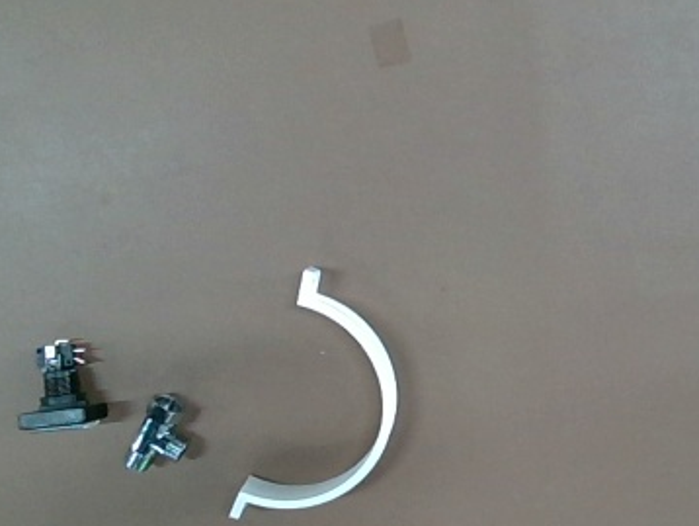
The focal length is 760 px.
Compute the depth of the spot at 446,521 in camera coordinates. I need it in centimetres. 55.7 centimetres.
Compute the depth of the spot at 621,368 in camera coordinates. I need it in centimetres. 52.3 centimetres.
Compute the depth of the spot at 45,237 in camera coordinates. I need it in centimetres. 58.8 centimetres.
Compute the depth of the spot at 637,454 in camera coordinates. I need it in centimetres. 52.7 centimetres.
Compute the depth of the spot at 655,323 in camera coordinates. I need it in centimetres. 51.6 centimetres.
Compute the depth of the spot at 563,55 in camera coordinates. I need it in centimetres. 51.0 centimetres.
